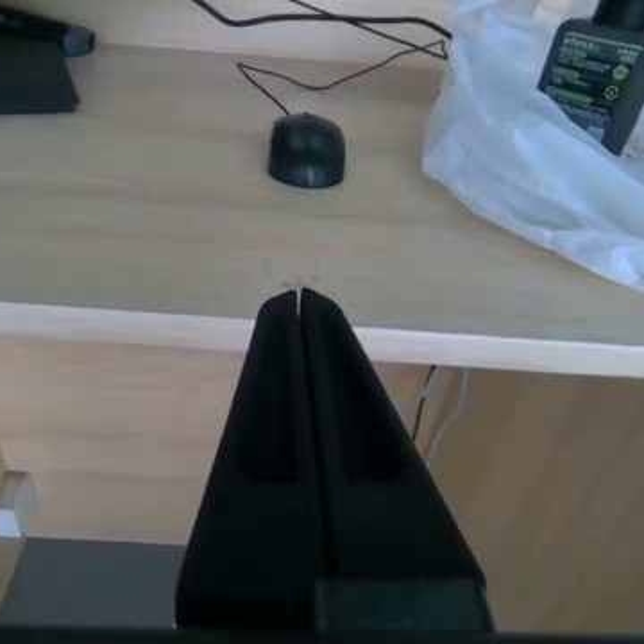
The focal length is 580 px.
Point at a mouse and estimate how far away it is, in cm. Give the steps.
Pixel: (306, 140)
Opposite edges: (270, 148), (346, 154)
Apparent size = √((346 − 270)² + (154 − 148)²) = 76 px
True size ≈ 5.4 cm
Depth = focal length × true size ÷ apparent size = 580 × 5.4 ÷ 76 = 41.2 cm
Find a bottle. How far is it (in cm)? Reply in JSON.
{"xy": [609, 50], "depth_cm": 37.8}
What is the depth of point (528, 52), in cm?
45.1
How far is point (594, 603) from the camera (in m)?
0.543
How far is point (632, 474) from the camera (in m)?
0.503
